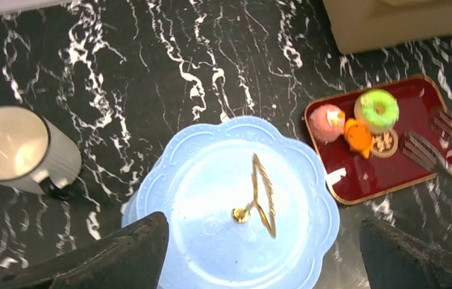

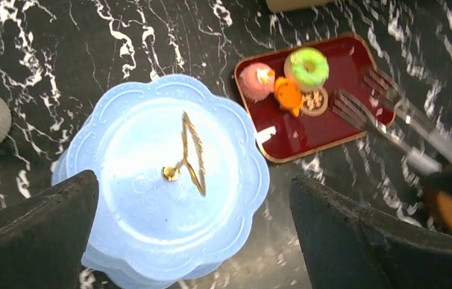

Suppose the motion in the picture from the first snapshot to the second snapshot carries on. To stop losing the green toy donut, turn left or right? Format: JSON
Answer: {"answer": "left"}
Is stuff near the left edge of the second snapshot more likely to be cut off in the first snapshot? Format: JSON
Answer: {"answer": "no"}
